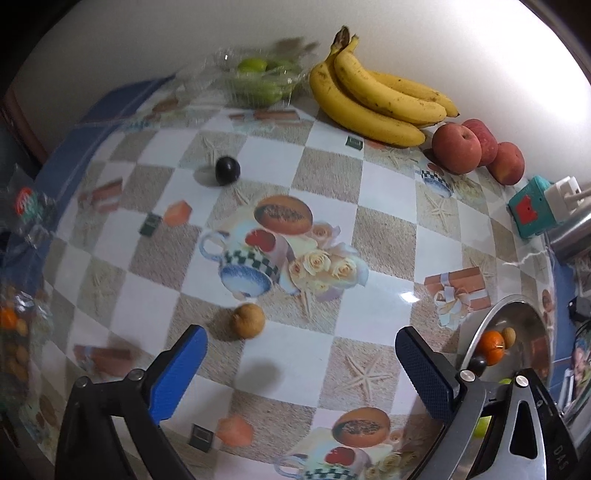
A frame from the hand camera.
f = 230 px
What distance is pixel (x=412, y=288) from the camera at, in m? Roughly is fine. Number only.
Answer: 0.19
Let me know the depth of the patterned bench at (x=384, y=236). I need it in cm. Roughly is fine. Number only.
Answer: 20
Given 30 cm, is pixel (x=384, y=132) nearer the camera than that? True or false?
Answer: true
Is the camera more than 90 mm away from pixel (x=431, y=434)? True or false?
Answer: true
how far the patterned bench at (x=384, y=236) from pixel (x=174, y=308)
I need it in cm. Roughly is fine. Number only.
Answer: 20
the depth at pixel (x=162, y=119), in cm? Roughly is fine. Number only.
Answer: 24
